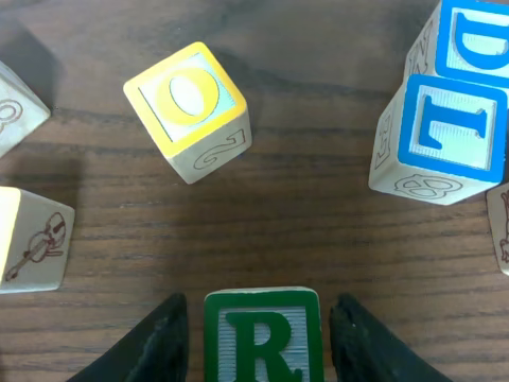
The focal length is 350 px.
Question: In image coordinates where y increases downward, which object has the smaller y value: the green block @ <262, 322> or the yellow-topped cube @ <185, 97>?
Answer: the yellow-topped cube

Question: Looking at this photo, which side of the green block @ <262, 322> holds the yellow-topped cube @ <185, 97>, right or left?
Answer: left

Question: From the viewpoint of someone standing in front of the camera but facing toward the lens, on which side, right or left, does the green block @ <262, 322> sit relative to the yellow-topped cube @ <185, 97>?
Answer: left

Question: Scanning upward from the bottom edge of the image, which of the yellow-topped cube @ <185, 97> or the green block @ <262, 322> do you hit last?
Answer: the yellow-topped cube

